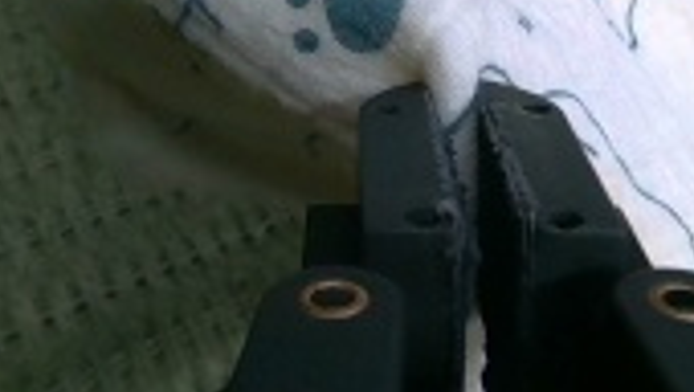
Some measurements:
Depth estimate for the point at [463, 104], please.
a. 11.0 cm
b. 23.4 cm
a
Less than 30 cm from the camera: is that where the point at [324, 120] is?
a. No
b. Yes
b
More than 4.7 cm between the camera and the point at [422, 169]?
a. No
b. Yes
b
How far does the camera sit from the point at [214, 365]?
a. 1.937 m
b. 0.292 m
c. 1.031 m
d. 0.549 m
b
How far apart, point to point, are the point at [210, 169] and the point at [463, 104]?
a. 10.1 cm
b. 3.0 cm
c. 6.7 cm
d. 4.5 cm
c
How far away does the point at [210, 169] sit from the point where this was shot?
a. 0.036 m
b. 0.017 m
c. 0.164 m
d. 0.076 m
c
